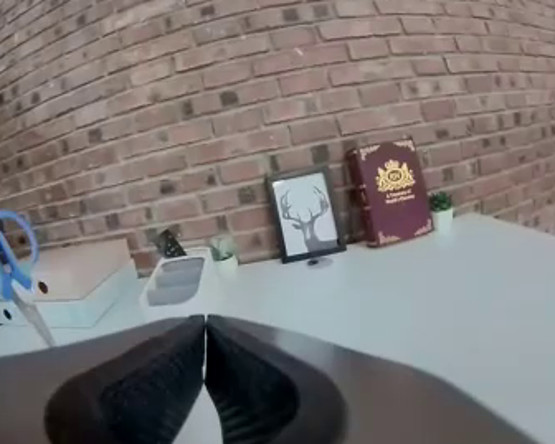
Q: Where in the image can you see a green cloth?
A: Can't see any green cloth.
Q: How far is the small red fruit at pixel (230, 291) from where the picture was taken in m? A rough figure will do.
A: Can't see any small red fruit.
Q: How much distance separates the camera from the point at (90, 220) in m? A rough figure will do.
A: 0.55 m.
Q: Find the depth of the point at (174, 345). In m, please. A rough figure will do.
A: 0.08 m.
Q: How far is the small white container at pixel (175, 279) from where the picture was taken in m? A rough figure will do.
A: 0.40 m.
